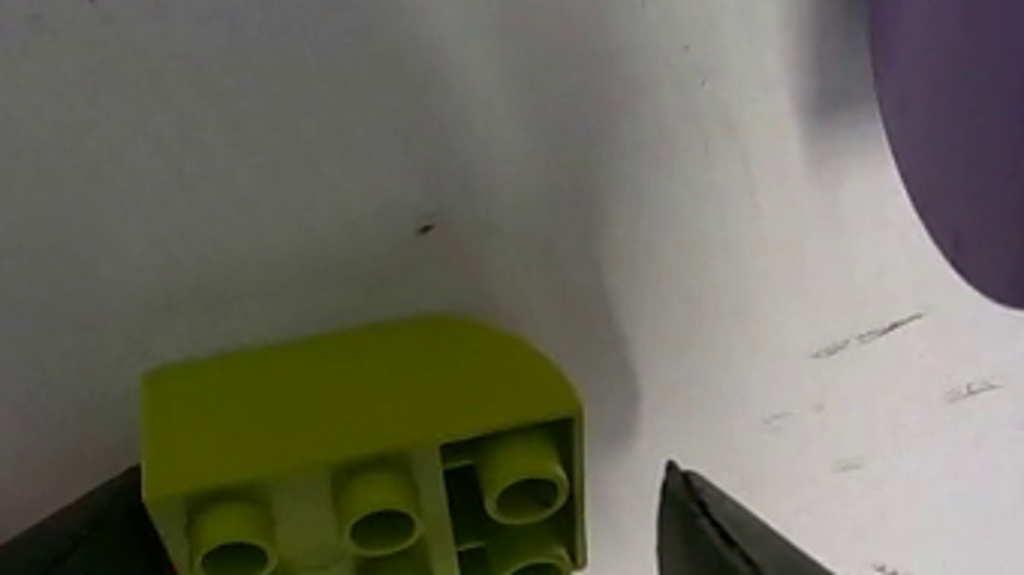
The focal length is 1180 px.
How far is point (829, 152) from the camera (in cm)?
13.2
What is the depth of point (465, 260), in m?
0.133
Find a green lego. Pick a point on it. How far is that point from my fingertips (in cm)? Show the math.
Where the fingertips would meet: pixel (411, 483), depth ≈ 14.9 cm
Green lego: pixel (384, 471), depth ≈ 12.3 cm
Ahead = object depth - fingertip depth = 12.3 - 14.9 = -2.6 cm
Right of the fingertips ≈ -0.2 cm
Down from the fingertips ≈ -0.4 cm
Straight-line distance = √(ahead² + right² + down²) = √((-2.6)² + (-0.2)² + (-0.4)²) = 2.6 cm
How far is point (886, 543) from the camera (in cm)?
19.7
